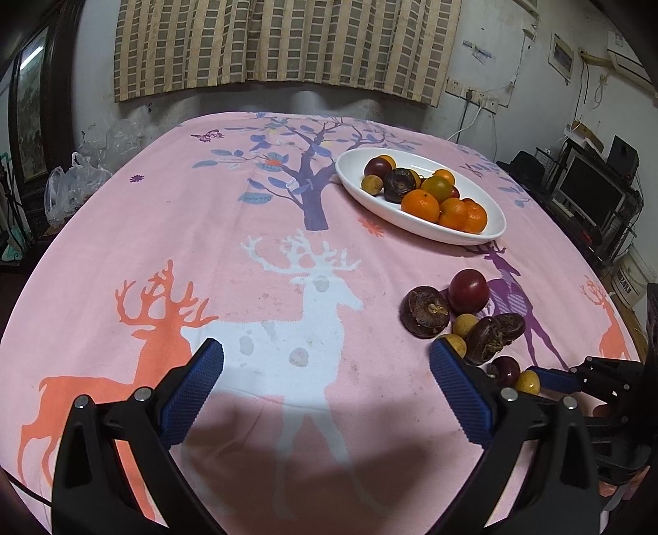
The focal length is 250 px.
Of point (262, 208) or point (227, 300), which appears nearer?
point (227, 300)

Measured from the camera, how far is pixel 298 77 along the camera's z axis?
2.413 feet

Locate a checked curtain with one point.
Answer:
[288, 41]

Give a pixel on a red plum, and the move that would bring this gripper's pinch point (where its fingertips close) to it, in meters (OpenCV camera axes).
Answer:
[469,290], offset (0.118, -0.018, 0.053)

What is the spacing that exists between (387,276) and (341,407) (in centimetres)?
12.2

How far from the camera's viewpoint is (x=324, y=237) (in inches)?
9.80

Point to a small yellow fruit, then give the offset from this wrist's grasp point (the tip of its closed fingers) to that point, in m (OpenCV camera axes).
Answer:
[527,382], offset (0.157, 0.051, 0.004)

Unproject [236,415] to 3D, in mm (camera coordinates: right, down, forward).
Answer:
(-52, 84, 124)

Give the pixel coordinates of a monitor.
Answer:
[592,189]

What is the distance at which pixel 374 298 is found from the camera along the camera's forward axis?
7.96 inches

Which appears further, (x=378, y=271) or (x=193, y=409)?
(x=378, y=271)

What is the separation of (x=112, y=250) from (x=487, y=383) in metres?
0.306

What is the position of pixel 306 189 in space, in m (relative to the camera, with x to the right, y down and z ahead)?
(-0.025, -0.104, 0.313)

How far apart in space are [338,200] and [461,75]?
1.162 m

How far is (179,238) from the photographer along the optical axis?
216 millimetres

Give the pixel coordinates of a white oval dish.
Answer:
(358, 189)

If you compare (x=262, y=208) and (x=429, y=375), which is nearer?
(x=429, y=375)

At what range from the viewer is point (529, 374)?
0.139 meters

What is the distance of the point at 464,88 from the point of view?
2.761ft

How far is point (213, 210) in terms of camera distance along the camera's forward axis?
10.04 inches

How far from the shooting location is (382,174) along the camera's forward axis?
32.2cm

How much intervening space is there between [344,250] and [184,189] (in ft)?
0.723
